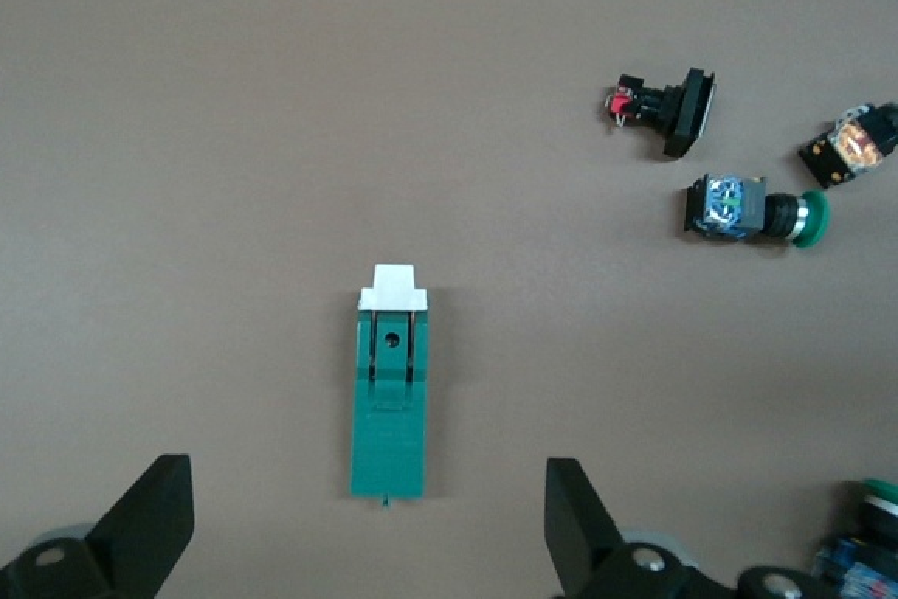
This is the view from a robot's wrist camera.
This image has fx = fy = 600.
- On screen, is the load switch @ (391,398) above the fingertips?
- yes
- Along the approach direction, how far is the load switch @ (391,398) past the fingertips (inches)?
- 7.3 inches
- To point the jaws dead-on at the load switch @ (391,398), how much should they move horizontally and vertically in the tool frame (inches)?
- right 0.1 inches, then down 1.3 inches
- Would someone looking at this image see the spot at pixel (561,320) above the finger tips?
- yes
